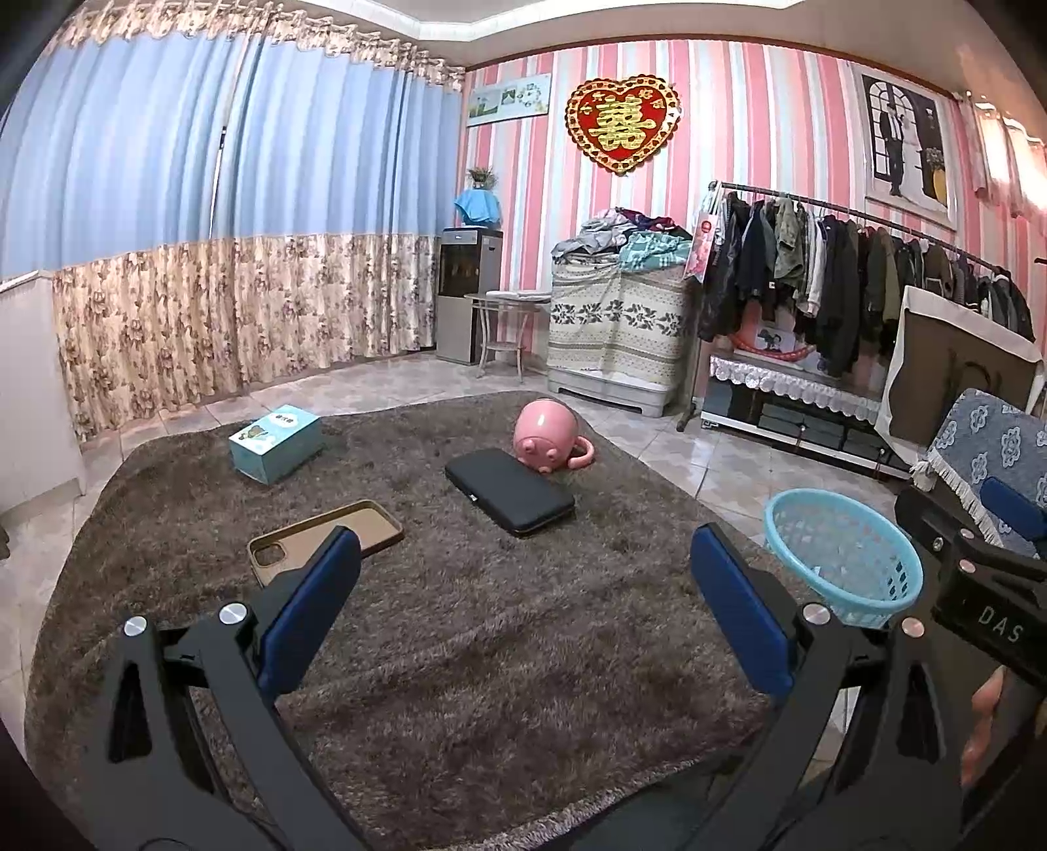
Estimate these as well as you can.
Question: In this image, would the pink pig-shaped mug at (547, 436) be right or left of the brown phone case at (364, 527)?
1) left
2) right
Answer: 2

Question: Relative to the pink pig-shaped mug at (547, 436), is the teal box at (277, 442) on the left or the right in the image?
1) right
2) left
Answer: 2

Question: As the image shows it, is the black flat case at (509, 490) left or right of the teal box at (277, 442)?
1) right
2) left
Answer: 1

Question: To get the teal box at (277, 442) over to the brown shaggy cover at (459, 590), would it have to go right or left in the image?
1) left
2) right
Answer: 2

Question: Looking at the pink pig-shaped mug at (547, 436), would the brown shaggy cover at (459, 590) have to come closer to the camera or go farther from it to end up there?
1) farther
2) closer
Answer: 1

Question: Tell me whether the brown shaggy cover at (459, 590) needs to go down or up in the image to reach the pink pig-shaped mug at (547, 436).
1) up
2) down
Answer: 1

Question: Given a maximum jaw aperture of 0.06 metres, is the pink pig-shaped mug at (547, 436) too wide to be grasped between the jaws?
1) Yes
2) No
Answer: 1

